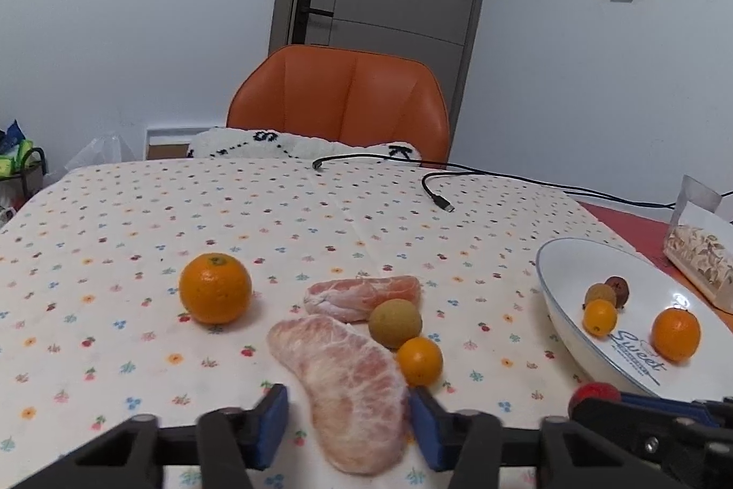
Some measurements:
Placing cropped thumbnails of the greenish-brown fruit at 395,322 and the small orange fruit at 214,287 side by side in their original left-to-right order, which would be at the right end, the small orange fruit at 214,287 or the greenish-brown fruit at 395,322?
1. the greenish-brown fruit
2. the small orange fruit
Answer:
1.
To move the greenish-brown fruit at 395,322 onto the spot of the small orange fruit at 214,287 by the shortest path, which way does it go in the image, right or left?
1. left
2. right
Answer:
1.
